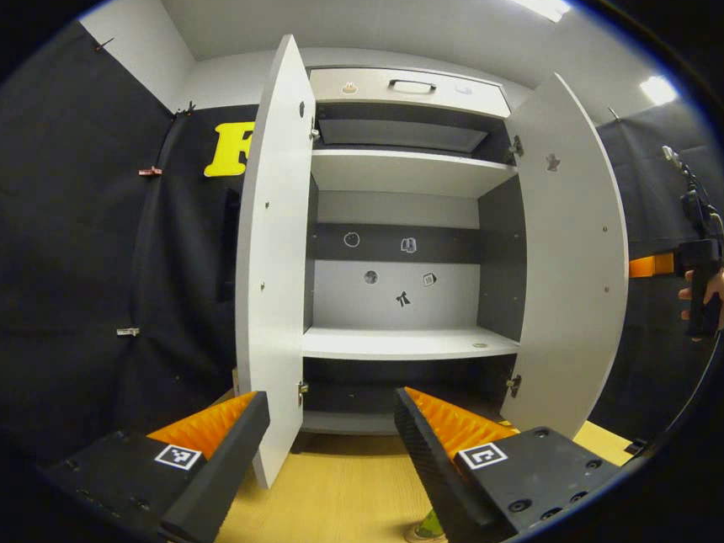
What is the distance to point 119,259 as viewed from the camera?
68.8cm

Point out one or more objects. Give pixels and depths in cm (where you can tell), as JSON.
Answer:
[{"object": "green bottle", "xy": [433, 522]}, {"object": "white cabinet", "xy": [408, 343], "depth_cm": 58.8}]

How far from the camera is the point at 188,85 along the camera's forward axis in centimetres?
97.7

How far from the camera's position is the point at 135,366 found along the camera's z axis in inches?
28.38

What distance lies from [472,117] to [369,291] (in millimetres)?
619

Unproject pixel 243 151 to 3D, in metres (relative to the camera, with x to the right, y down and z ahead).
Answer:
(-0.494, -0.586, 0.969)

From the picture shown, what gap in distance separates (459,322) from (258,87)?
1.544 meters

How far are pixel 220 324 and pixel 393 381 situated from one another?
0.667m

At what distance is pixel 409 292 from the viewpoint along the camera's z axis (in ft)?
2.575

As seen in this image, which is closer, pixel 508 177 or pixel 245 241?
pixel 245 241

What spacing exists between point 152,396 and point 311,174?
45.94 inches

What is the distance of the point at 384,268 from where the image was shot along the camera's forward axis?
2.564 feet

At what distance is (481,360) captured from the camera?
66.7 centimetres

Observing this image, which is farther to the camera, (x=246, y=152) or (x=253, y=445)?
(x=246, y=152)

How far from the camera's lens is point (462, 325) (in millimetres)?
789

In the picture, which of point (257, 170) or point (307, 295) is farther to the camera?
point (307, 295)

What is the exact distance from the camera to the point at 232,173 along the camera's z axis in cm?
95.1

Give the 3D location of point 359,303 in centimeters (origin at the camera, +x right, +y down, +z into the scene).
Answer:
(-0.7, 10.6, 77.8)
